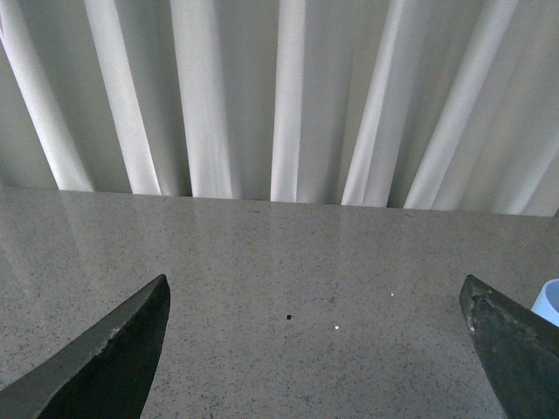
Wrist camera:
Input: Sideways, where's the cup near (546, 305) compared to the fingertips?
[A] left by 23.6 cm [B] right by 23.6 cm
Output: [B]
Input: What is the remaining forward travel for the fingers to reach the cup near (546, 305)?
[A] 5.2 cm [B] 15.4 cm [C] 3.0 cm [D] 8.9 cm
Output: [B]
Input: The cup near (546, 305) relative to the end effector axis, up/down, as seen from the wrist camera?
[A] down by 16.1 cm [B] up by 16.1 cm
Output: [A]
